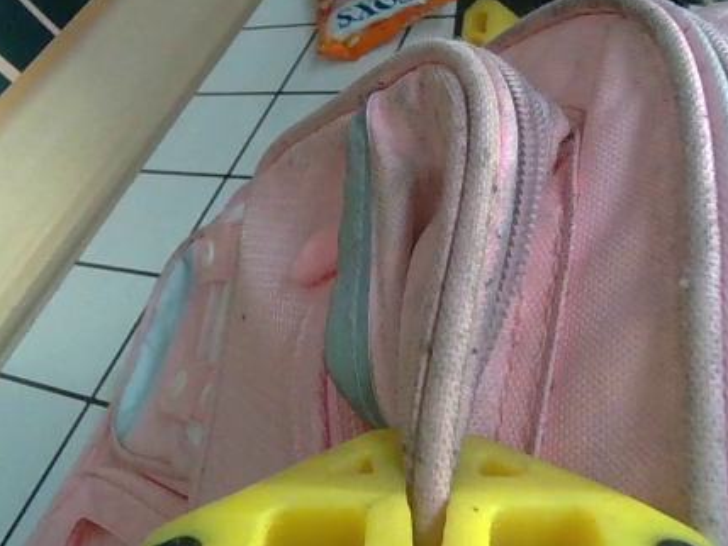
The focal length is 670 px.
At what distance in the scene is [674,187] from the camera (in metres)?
0.096

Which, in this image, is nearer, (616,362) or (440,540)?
(440,540)

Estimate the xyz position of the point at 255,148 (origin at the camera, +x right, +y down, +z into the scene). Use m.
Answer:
(-0.090, -0.105, 0.561)

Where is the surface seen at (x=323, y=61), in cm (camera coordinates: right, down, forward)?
(-3.7, -19.3, 60.4)

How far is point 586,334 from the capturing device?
0.098 m

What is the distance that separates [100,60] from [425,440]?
60.4 centimetres

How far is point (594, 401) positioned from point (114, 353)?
0.435m

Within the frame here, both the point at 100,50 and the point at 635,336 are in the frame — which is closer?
the point at 635,336

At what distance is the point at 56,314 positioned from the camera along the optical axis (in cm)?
52.3

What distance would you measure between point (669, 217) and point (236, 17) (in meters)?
0.715

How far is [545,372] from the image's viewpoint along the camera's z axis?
0.097 meters

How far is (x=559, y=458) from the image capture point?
0.092 m

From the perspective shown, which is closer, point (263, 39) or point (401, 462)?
point (401, 462)

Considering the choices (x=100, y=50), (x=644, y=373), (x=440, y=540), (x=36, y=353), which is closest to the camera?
(x=440, y=540)

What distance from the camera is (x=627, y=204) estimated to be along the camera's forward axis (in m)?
0.102

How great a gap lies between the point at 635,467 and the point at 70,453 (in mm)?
424

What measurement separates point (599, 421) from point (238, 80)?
1.956ft

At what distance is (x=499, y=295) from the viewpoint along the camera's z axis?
0.293 ft

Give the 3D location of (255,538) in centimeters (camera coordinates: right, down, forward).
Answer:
(-1.1, 2.7, 7.0)

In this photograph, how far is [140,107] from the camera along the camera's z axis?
63.5 cm

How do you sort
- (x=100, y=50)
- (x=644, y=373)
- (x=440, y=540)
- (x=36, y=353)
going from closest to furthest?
1. (x=440, y=540)
2. (x=644, y=373)
3. (x=36, y=353)
4. (x=100, y=50)

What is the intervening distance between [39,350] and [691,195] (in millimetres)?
506

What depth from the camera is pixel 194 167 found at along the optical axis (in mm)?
574
